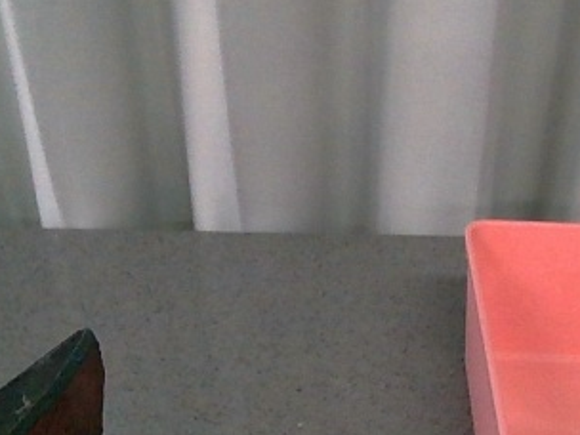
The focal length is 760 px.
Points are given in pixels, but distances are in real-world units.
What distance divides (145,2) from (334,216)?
0.804 feet

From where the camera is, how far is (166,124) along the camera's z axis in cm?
65.7

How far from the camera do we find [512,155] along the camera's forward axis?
0.637 m

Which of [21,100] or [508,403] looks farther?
[21,100]

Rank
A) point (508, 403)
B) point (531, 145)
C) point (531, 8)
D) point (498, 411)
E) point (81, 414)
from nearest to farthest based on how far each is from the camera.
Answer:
1. point (81, 414)
2. point (498, 411)
3. point (508, 403)
4. point (531, 8)
5. point (531, 145)

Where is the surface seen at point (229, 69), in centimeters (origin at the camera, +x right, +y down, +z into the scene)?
(-4.5, -11.4, 58.4)

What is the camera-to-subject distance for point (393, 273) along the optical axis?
611 millimetres

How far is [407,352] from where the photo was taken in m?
0.529

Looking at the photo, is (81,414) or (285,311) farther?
(285,311)

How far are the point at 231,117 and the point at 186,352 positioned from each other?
187mm

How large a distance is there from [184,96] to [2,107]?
0.533ft

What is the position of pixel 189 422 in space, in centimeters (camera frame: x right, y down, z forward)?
(-6.1, 12.7, 48.2)

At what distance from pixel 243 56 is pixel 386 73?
113 mm

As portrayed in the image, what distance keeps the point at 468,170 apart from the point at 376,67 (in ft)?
0.379

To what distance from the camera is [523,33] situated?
1.892 feet

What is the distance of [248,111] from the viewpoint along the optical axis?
0.608 m

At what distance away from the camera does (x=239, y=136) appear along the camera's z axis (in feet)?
2.027

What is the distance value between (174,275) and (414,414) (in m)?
0.233

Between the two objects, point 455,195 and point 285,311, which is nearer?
point 285,311

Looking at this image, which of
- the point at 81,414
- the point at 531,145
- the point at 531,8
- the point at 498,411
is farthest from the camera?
the point at 531,145

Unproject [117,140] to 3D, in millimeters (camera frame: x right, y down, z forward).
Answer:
(-146, -66, 655)

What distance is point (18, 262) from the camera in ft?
2.096

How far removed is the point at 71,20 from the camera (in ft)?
1.924
